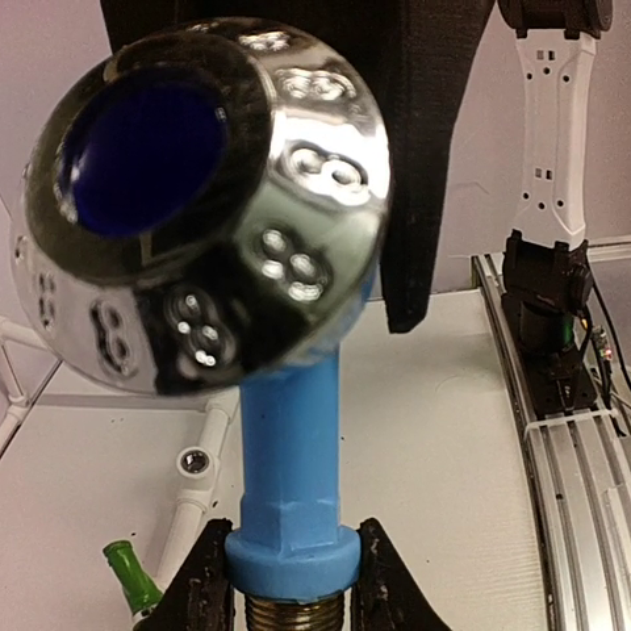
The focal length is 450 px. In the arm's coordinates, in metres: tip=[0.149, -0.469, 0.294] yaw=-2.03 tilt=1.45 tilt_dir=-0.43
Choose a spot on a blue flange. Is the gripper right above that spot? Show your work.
Blue flange: at (289, 552)
Going straight down, the gripper lands at: (299, 533)
Offset right in the picture ~ 0.004 m
Offset up in the picture ~ -0.016 m
Picture right, in the arm's axes = (cos(yaw), sin(yaw)) = (cos(-2.03), sin(-2.03)) = (-0.443, -0.896)
Picture up, in the arm's axes = (-sin(yaw), cos(yaw)) = (0.896, -0.443)
Move = offset right * picture right + offset up * picture up = 0.004 * (-0.443, -0.896) + (-0.016) * (0.896, -0.443) = (-0.016, 0.004) m
New position = tip + move = (0.149, -0.469) + (-0.016, 0.004) = (0.133, -0.465) m
Length of the move = sqrt((-0.016)**2 + 0.004**2) = 0.016 m
Lined up (within 0.02 m)? 0.016 < 0.02, so yes
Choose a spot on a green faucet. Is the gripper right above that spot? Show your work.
Green faucet: at (125, 573)
Going straight down, the gripper lands at: (299, 533)
Offset right in the picture ~ -0.151 m
Offset up in the picture ~ 0.058 m (as if seen from straight overhead; perspective puts the point's pixel below the landing spot)
Picture right, in the arm's axes = (cos(yaw), sin(yaw)) = (cos(-2.03), sin(-2.03)) = (-0.443, -0.896)
Picture up, in the arm's axes = (-sin(yaw), cos(yaw)) = (0.896, -0.443)
Move = offset right * picture right + offset up * picture up = -0.151 * (-0.443, -0.896) + 0.058 * (0.896, -0.443) = (0.119, 0.110) m
New position = tip + move = (0.149, -0.469) + (0.119, 0.110) = (0.268, -0.359) m
Length of the move = sqrt(0.119**2 + 0.110**2) = 0.162 m
Lined up (within 0.02 m)? 0.162 >= 0.02, so no
